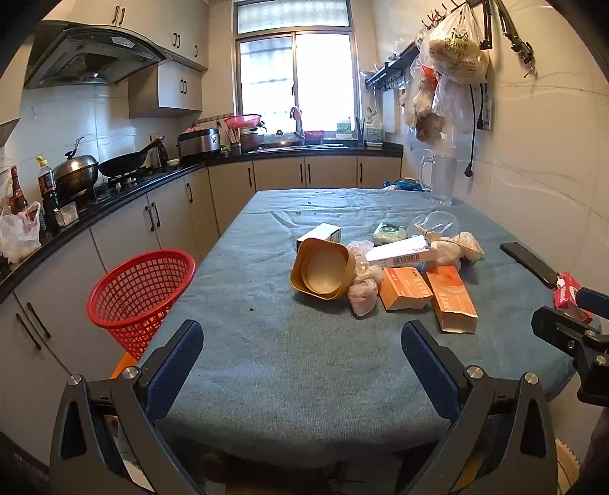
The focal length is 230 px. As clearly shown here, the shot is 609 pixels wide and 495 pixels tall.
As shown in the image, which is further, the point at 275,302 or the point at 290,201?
the point at 290,201

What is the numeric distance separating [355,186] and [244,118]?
3.666 ft

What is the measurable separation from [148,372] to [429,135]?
1402 millimetres

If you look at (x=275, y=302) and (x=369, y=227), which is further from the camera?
(x=369, y=227)

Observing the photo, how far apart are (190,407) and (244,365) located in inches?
2.56

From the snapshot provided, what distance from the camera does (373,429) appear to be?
12.9 centimetres

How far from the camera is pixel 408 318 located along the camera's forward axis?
0.23m

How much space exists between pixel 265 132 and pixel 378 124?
3.313ft

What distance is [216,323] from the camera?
0.24m

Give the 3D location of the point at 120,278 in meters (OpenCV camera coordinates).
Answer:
(-0.347, 0.048, 0.345)

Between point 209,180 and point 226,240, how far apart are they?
1.43 metres

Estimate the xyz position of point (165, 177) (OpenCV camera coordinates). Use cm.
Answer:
(-72.8, -40.5, 104.2)

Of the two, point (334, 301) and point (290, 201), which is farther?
point (290, 201)

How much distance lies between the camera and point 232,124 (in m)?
1.74

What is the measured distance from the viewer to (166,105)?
1.24 metres

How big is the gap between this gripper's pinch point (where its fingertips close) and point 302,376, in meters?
0.09

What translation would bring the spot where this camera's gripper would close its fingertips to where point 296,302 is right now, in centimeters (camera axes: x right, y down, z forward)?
(-0.7, 2.3, 13.8)

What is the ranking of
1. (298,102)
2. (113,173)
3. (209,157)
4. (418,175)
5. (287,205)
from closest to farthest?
(287,205) < (113,173) < (418,175) < (209,157) < (298,102)

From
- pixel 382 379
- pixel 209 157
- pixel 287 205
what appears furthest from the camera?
pixel 209 157

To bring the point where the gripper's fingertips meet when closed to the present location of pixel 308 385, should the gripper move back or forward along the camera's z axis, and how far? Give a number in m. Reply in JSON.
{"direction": "forward", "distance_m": 0.040}

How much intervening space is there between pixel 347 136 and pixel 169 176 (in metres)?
1.59

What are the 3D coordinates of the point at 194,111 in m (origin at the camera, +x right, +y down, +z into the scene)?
(-1.027, -1.341, 1.743)

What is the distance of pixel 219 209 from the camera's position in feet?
5.72

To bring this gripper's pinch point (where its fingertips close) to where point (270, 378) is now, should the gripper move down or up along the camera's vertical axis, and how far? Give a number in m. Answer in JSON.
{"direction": "down", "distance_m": 0.072}

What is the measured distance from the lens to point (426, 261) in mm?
286

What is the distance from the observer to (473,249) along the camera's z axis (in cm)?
27.0

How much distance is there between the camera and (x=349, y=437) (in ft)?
0.42
